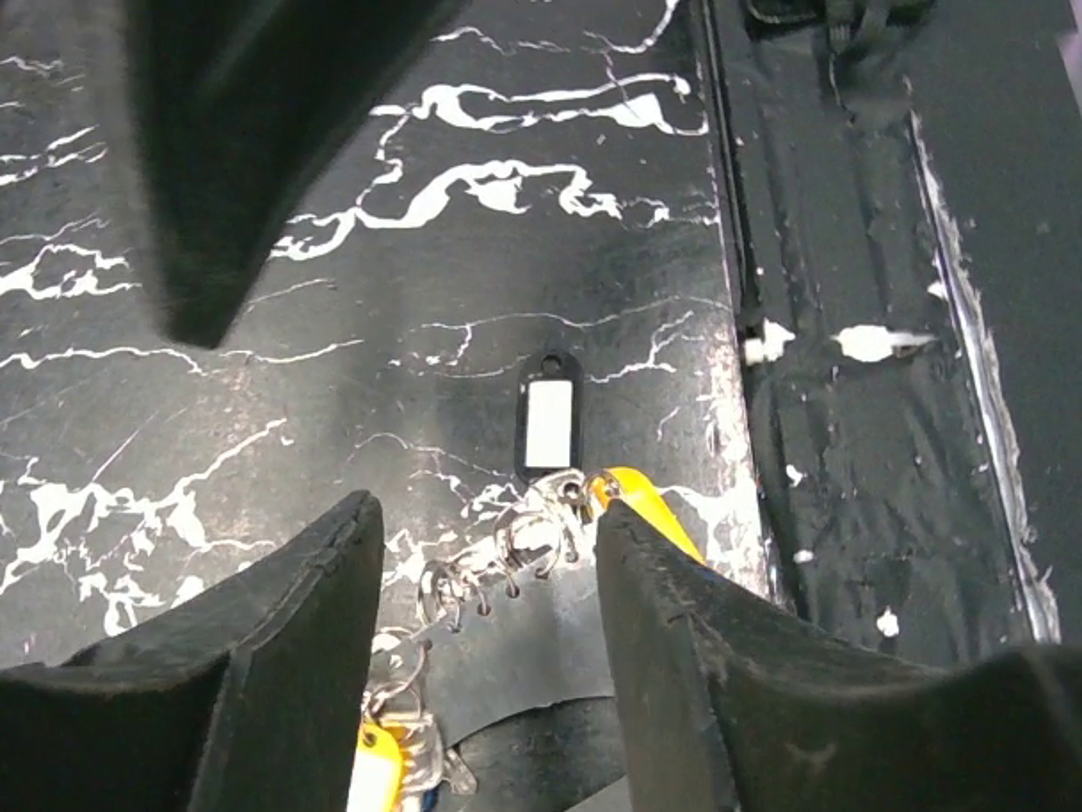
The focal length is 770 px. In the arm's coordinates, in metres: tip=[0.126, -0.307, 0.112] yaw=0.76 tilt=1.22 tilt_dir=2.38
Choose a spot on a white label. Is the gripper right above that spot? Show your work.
White label: at (552, 392)
Where the gripper would land: (528, 577)
Gap right in the image ≈ 0.009 m
Gap up in the image ≈ 0.062 m
Image right, in the arm's axes = (cos(yaw), sin(yaw)) = (cos(0.76), sin(0.76)) = (0.725, 0.689)
Image up, in the arm's axes = (-sin(yaw), cos(yaw)) = (-0.689, 0.725)
Move = gap right * image right + gap up * image up = 0.009 * (0.725, 0.689) + 0.062 * (-0.689, 0.725) = (-0.036, 0.051) m
New position = tip + move = (0.126, -0.307) + (-0.036, 0.051) = (0.090, -0.256) m
Length of the move = sqrt((-0.036)^2 + 0.051^2) = 0.062 m
Lined up (within 0.02 m)? 0.062 >= 0.02, so no
